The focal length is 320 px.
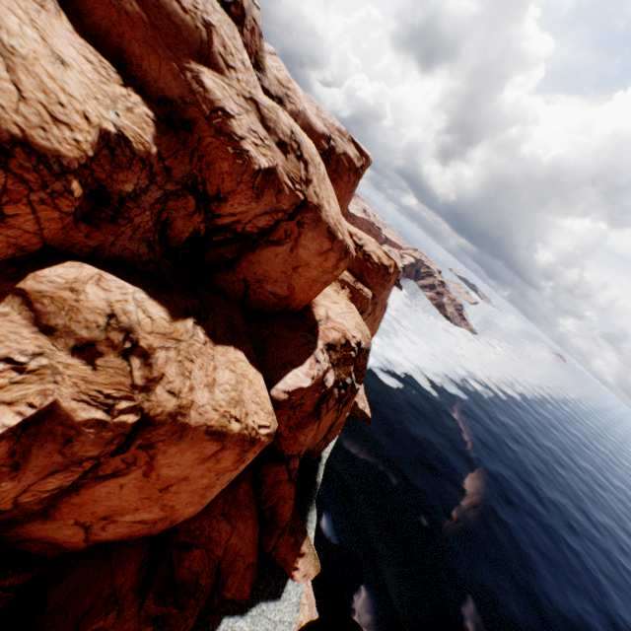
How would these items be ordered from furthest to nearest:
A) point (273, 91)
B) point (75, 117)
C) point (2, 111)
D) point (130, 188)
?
point (273, 91)
point (130, 188)
point (75, 117)
point (2, 111)

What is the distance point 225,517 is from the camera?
67.4ft

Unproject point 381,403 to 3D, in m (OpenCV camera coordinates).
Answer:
(11.23, 15.12, 54.06)

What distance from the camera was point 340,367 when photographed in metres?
27.2

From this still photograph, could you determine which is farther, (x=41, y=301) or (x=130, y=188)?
(x=130, y=188)

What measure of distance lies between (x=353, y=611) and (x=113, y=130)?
123 ft

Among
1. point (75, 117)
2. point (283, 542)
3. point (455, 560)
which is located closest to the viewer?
point (75, 117)

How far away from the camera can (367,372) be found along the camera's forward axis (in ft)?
194

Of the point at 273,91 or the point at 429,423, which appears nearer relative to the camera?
the point at 273,91

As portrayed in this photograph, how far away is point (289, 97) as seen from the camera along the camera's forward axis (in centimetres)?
2384

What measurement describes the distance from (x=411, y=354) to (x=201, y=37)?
74.0 metres

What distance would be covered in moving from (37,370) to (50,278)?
11.6 feet

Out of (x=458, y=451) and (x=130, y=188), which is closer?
(x=130, y=188)

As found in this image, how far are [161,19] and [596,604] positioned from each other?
278ft

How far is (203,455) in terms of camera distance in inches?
622

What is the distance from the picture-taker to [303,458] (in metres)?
34.8

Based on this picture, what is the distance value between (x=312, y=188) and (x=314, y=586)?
105ft

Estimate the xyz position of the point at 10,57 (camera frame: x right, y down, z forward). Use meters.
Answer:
(-9.06, -7.65, 9.37)

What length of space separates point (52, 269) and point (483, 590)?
171 feet

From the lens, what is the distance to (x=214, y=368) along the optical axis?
648 inches

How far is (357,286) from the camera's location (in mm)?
42469

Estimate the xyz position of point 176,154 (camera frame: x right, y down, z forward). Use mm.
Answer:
(-6987, -8131, 15914)

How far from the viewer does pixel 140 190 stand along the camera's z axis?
14805 millimetres
